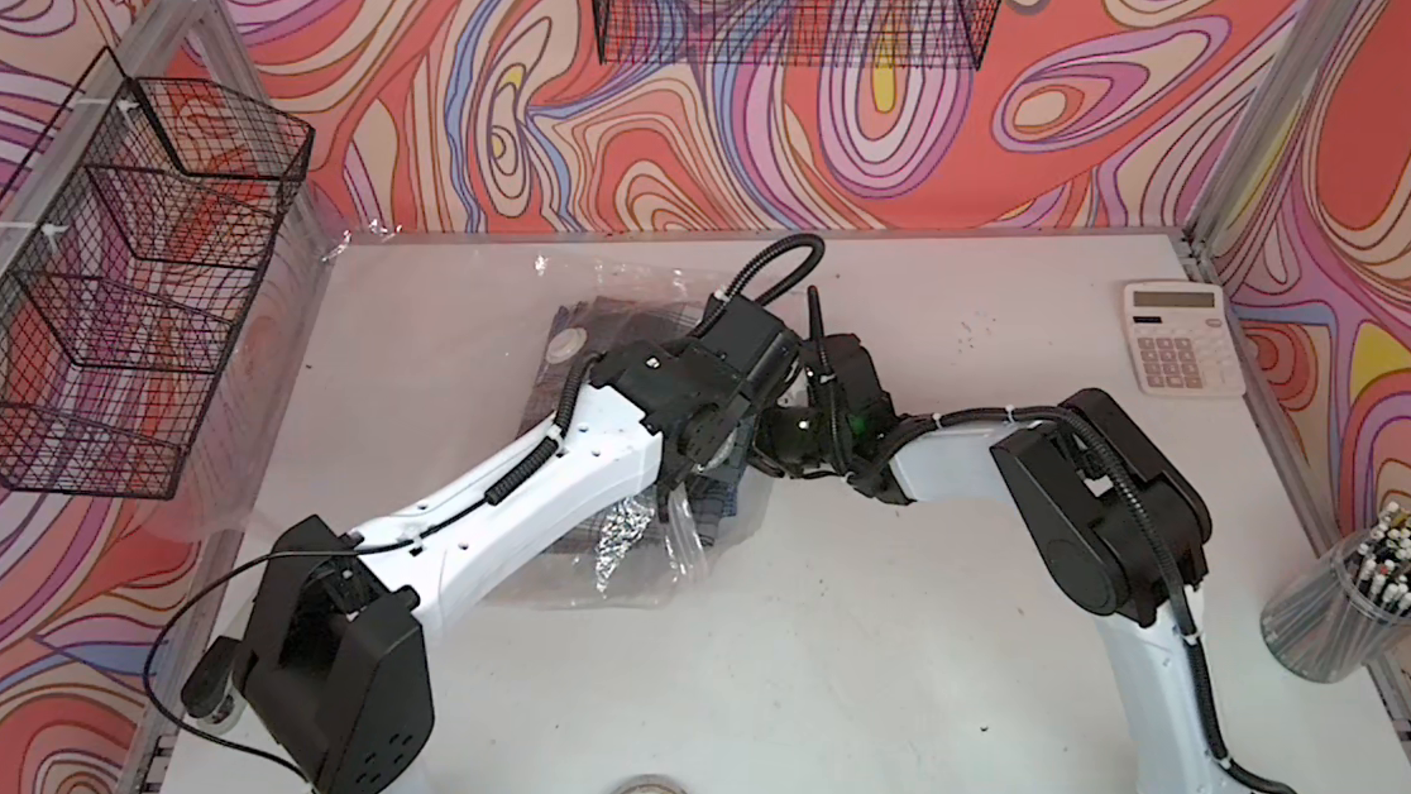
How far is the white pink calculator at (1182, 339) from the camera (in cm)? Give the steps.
Opposite edges: (1130, 348), (1233, 330)
Real span ≈ 12.5 cm
Span in pixels = √((1233 - 1130)² + (348 - 330)²) = 105 px
Focal length ≈ 930 px
Distance from the camera = focal length · real span / span in pixels = 930 · 12.5 / 105 = 110.7 cm
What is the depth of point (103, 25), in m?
0.845
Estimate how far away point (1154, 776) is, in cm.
65.5
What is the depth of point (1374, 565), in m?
0.743
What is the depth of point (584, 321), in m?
1.069
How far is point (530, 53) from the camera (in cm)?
106.3
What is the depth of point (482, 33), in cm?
104.5
